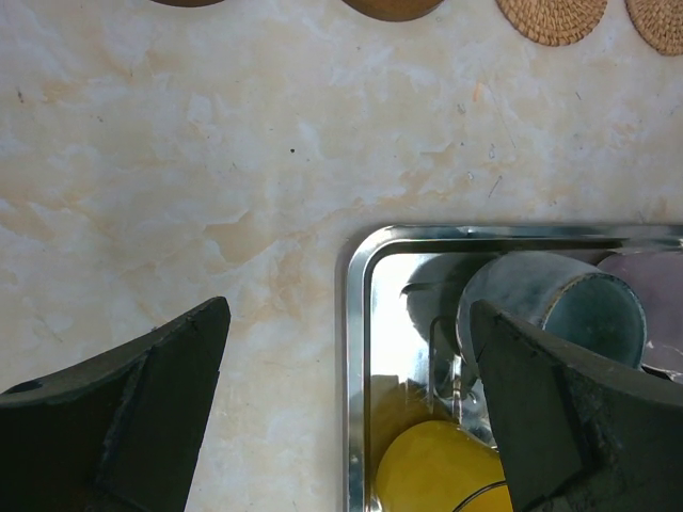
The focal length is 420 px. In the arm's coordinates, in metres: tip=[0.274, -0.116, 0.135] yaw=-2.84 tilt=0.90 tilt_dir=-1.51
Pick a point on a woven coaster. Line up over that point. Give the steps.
Woven coaster: pixel (551, 21)
Spot straight below the gripper: (298, 287)
Error right in the image ≈ 0.186 m
Error up in the image ≈ 0.191 m
Image right, in the arm's axes = (cos(yaw), sin(yaw)) = (cos(-2.84), sin(-2.84)) = (-0.955, -0.297)
Image up, in the arm's axes = (-sin(yaw), cos(yaw)) = (0.297, -0.955)
Move = error right × image right + error up × image up = 0.186 × (-0.955, -0.297) + 0.191 × (0.297, -0.955) = (-0.121, -0.238) m
New position = tip + move = (0.274, -0.116) + (-0.121, -0.238) = (0.153, -0.354) m
Length of the move = √((-0.121)² + (-0.238)²) = 0.267 m
Lined up already (within 0.02 m)? 0.267 ≥ 0.02, so no
